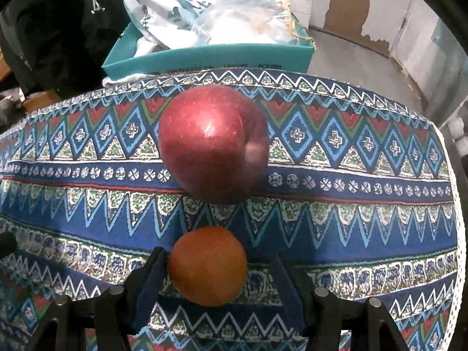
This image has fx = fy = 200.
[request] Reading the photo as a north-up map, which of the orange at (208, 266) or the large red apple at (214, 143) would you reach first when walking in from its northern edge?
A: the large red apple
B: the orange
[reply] A: the large red apple
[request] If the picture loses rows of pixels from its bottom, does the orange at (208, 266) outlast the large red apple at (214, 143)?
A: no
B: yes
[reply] A: no
